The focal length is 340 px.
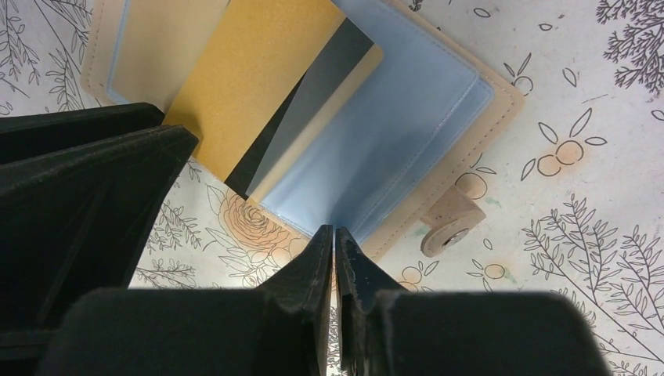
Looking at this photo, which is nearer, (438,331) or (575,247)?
(438,331)

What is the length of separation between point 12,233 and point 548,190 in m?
0.178

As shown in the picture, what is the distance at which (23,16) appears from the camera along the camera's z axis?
15.0 cm

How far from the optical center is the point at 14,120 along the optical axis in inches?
4.35

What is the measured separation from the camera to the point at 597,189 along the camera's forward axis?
0.129 m

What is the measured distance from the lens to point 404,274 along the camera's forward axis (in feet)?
0.529

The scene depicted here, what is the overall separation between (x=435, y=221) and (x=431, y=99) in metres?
0.051

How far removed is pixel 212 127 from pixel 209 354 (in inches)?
4.94

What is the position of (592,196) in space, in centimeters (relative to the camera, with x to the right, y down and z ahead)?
(10.0, 0.2, 13.0)

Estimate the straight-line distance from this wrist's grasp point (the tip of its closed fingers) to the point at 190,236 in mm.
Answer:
82

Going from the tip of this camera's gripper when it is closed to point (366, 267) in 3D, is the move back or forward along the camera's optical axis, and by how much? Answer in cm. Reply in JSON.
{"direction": "back", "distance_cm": 5.5}

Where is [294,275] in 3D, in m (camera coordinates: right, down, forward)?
(-0.010, 0.022, 0.088)

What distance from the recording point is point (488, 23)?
0.115 metres

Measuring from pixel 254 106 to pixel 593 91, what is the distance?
12.3 centimetres

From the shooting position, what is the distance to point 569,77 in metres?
0.117

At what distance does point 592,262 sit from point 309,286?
128 millimetres

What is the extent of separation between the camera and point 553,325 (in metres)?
0.031

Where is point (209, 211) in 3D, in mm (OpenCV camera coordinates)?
(-63, 10, 171)

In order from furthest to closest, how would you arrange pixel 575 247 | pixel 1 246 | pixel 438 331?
pixel 575 247 → pixel 1 246 → pixel 438 331

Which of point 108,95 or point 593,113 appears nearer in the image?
point 593,113

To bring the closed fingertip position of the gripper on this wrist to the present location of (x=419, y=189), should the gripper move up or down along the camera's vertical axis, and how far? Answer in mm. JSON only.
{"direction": "up", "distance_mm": 19}

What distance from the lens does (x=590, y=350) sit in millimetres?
30

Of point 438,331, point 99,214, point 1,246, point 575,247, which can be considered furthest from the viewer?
point 575,247

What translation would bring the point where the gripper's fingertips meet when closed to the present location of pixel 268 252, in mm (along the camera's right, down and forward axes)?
(-33, 13, 23)

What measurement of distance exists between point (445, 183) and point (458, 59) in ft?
0.155

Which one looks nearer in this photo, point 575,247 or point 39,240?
point 39,240

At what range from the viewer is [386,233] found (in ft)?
0.497
